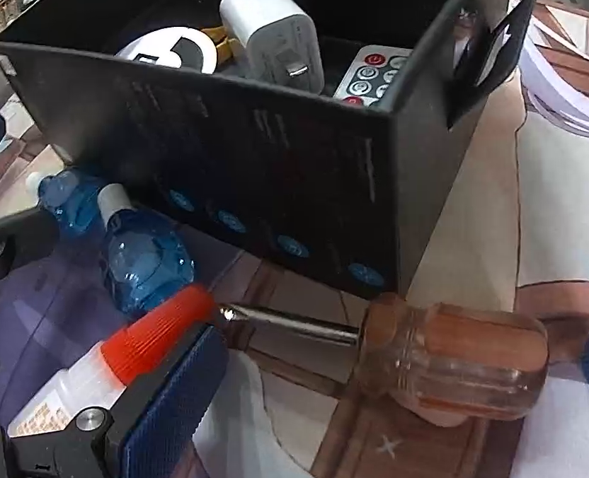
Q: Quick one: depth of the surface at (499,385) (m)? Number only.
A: 0.085
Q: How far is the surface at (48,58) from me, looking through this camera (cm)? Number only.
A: 10.9
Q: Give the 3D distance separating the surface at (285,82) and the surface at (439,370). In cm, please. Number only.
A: 12.2
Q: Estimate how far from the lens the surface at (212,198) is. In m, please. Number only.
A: 0.120
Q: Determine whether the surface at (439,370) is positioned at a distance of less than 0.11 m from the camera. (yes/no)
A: Yes
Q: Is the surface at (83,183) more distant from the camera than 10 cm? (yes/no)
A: Yes
